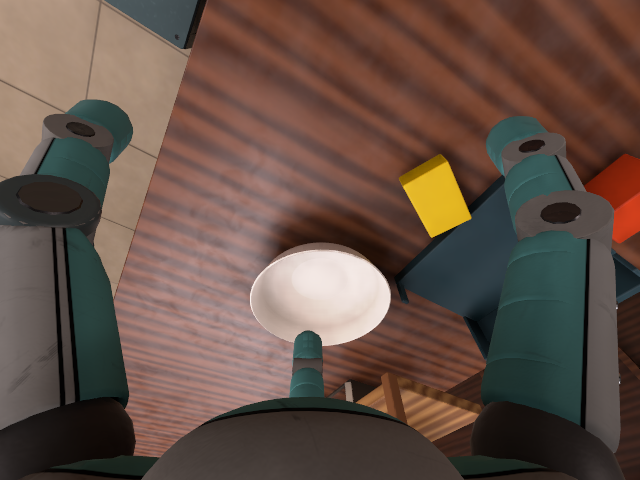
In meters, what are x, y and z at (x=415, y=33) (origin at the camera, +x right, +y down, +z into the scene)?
(0.082, -0.178, 0.250)

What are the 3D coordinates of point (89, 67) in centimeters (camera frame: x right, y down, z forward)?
(-79.5, -59.5, 100.3)

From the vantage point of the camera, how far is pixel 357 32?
249mm

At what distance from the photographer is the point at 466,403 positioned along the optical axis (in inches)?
13.87

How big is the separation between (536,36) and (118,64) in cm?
123.1

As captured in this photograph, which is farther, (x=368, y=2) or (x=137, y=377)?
(x=137, y=377)

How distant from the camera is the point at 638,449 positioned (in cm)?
112.2

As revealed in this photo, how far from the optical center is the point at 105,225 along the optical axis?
1383mm

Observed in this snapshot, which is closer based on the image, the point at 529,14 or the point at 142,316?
the point at 529,14

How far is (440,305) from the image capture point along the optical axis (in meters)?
0.435

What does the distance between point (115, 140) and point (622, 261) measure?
455 millimetres

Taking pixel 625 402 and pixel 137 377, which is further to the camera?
pixel 625 402

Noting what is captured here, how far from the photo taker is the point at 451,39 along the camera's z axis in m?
0.253

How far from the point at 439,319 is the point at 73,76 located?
138.2 cm

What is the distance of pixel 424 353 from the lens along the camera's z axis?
0.535m

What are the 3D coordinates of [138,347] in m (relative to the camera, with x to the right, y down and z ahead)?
(-0.317, 0.188, 0.509)

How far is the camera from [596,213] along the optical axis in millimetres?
76

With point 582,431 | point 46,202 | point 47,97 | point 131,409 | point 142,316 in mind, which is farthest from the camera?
point 47,97

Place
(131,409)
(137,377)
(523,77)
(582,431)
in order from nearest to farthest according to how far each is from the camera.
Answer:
(582,431), (523,77), (137,377), (131,409)

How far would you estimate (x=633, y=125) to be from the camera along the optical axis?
29.9cm

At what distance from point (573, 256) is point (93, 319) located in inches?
4.41

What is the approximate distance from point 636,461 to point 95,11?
2.485 metres

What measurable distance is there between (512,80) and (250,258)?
13.68 inches
